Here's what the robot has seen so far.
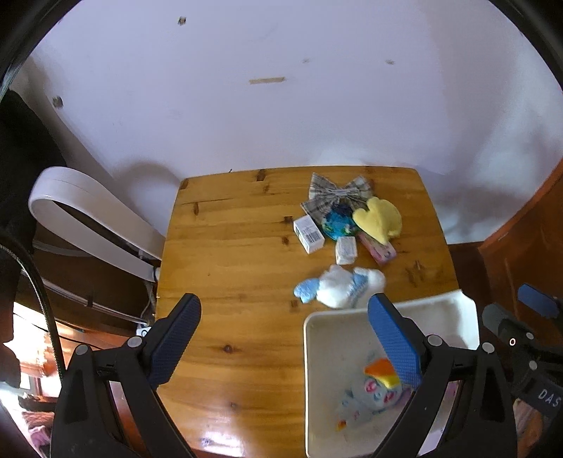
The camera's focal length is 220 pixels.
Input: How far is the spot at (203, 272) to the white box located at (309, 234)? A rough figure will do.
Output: It comes to 21 centimetres.
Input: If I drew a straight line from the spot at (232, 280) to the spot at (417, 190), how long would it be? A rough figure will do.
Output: Estimated: 49 centimetres.
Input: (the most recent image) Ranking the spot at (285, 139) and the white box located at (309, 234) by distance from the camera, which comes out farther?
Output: The spot at (285, 139) is further.
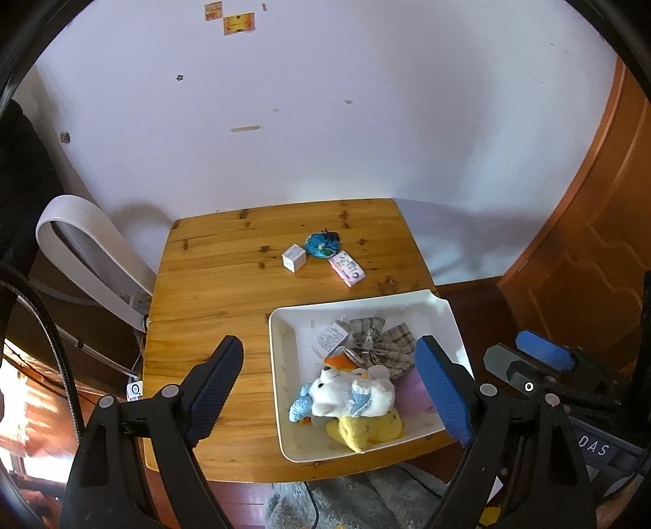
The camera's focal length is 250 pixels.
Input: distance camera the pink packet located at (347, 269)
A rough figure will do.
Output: Close to 51 centimetres.
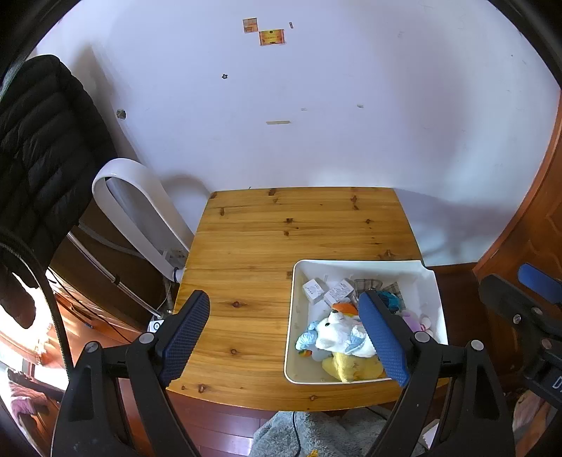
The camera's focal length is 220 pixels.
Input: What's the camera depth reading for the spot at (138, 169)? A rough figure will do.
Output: 34 centimetres, roughly.
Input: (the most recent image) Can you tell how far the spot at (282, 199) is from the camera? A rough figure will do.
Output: 64 centimetres, roughly.
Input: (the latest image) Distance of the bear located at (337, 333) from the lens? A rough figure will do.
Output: 30 centimetres, roughly.
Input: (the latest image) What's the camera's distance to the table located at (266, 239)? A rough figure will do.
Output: It's 56 centimetres away.
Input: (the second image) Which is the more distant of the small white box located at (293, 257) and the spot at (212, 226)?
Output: The farther one is the spot at (212, 226).
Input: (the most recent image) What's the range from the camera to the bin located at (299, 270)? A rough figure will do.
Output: It's roughly 43 centimetres from the lens.
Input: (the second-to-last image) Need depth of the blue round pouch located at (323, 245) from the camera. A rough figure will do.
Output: It's 54 centimetres away.
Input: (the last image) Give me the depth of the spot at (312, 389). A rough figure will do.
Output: Somewhere near 33 centimetres.
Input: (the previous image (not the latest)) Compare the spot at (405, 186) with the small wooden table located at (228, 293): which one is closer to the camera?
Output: The small wooden table located at (228, 293), by the look of it.
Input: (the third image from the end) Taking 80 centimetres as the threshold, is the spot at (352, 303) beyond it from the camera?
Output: No.
